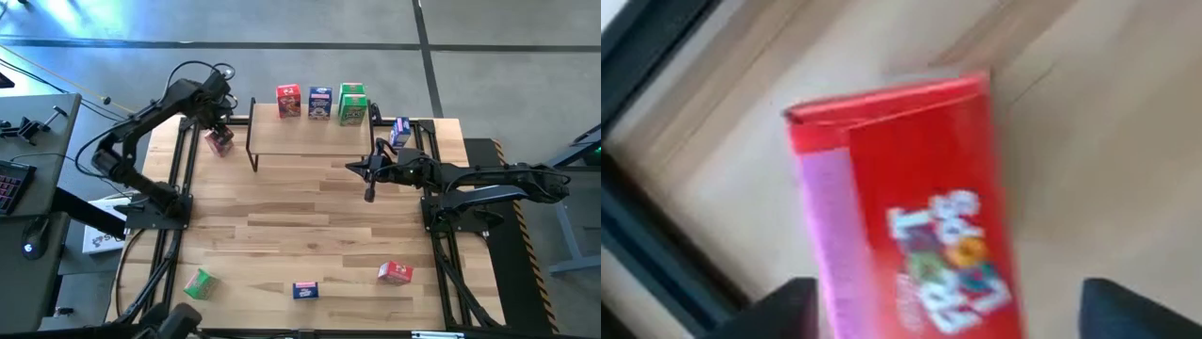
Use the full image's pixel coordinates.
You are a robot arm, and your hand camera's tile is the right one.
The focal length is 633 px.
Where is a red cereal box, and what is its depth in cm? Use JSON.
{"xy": [913, 242], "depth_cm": 12.2}
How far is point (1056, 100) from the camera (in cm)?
23.0
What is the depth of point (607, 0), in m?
0.239
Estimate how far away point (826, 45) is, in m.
0.238
